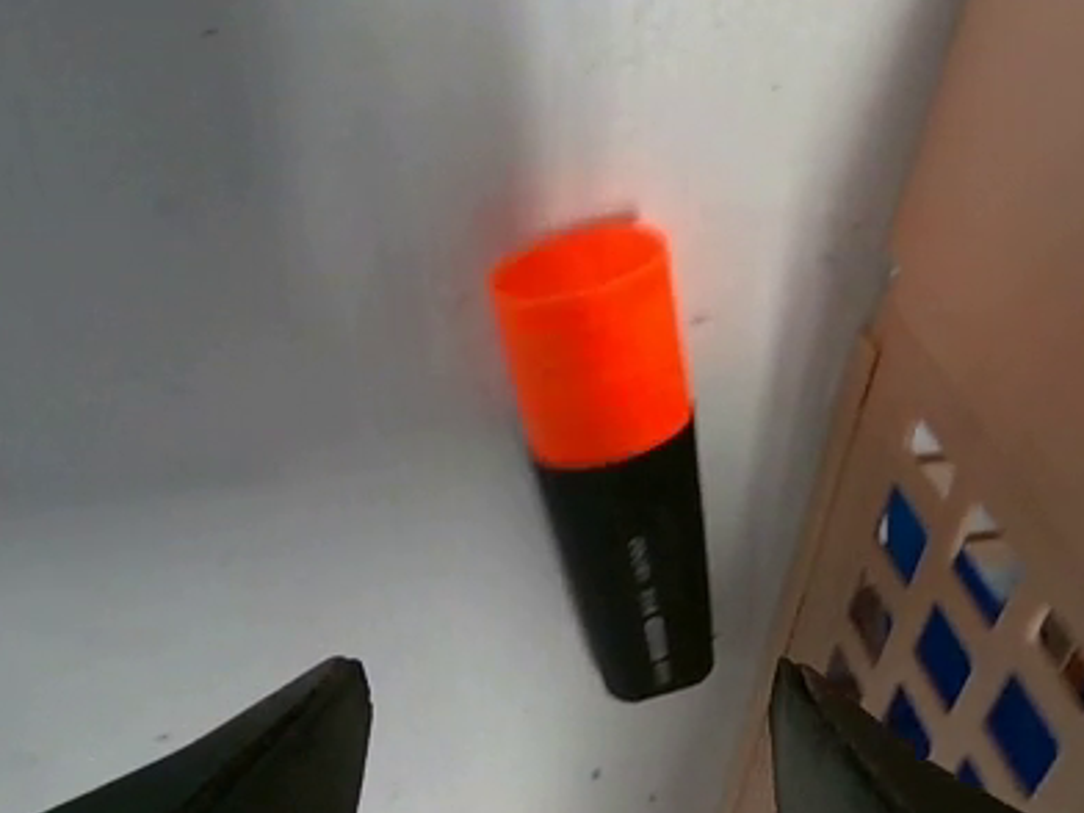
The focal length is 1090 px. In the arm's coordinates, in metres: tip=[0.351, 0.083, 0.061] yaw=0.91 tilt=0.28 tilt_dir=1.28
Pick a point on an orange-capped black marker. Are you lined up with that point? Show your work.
Orange-capped black marker: at (612, 477)
Where the gripper would land: (493, 427)
Offset right in the image: about 0.017 m
Offset up in the image: about -0.001 m
Image right, in the arm's axes = (cos(yaw), sin(yaw)) = (cos(0.91), sin(0.91)) = (0.614, 0.790)
Image up, in the arm's axes = (-sin(yaw), cos(yaw)) = (-0.790, 0.614)
Move = offset right * image right + offset up * image up = 0.017 * (0.614, 0.790) + (-0.001) * (-0.790, 0.614) = (0.011, 0.013) m
New position = tip + move = (0.351, 0.083) + (0.011, 0.013) = (0.362, 0.096) m
Length of the move = sqrt(0.011^2 + 0.013^2) = 0.017 m
Lined up (within 0.02 m)? 0.017 < 0.02, so yes
